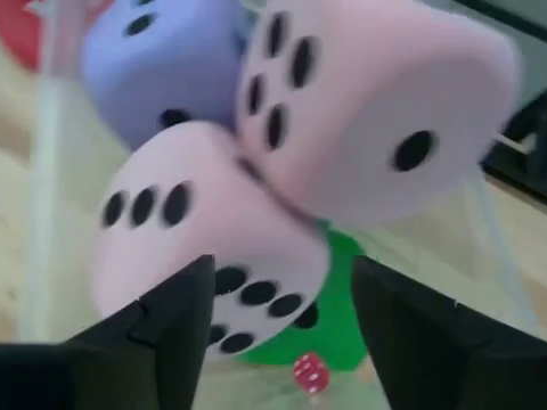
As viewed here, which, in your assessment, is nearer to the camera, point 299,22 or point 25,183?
point 299,22

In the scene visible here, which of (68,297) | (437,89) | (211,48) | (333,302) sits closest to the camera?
(437,89)

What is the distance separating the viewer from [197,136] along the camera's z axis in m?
0.14

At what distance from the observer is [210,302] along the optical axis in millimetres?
96

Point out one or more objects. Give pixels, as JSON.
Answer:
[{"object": "tiny red die", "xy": [310, 371]}]

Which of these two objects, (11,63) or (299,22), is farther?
(11,63)

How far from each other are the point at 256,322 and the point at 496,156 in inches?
11.02

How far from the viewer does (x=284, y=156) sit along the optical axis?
0.13 metres

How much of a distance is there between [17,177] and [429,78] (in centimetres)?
32.7

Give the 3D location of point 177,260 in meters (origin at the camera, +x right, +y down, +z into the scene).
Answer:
(-0.032, 0.018, 0.121)

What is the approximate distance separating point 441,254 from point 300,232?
0.21m

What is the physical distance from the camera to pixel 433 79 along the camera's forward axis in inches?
4.47

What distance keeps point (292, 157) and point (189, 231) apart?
4.3 cm

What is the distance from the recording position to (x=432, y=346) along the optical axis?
6.9cm

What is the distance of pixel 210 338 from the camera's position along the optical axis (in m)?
0.15

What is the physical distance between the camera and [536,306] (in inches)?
11.87

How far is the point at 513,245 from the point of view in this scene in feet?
1.04

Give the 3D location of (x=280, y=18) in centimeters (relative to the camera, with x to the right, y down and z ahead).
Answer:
(0.2, -6.8, 13.5)
